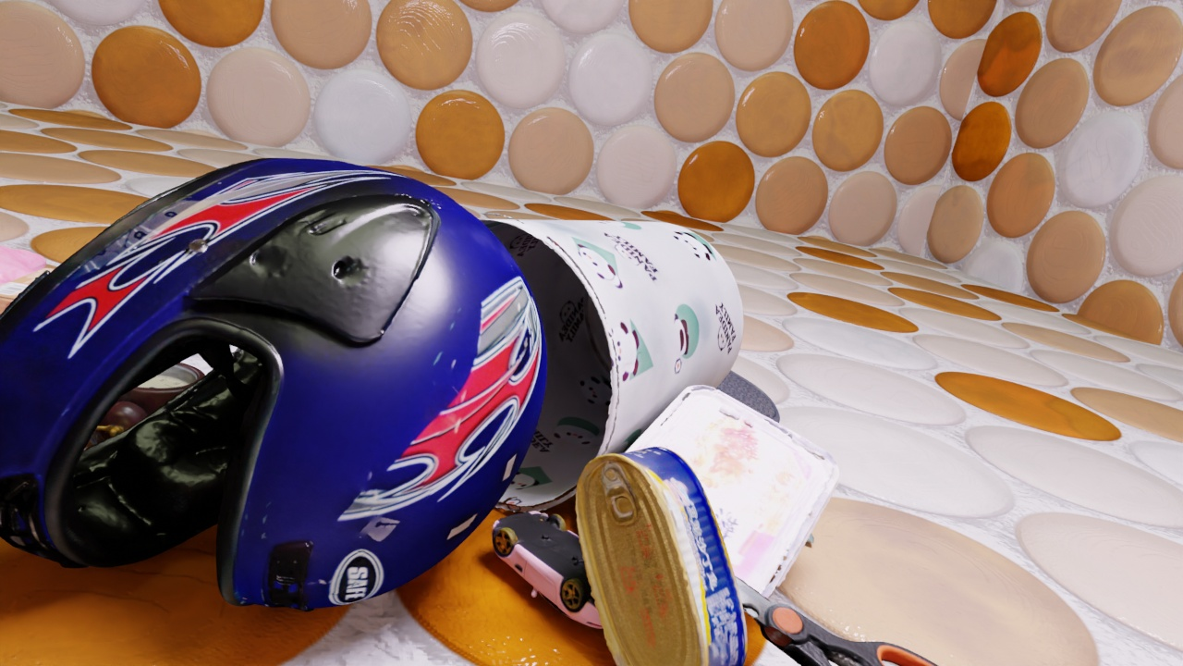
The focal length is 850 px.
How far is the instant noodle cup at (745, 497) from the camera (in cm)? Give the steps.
Endpoints: (651, 424), (811, 537)
Real size ≈ 14.3 cm
Size in the image = √((811 - 651)² + (537 - 424)²) = 196 px
Depth = focal length · real size / size in the image = 850 · 14.3 / 196 = 62.0 cm
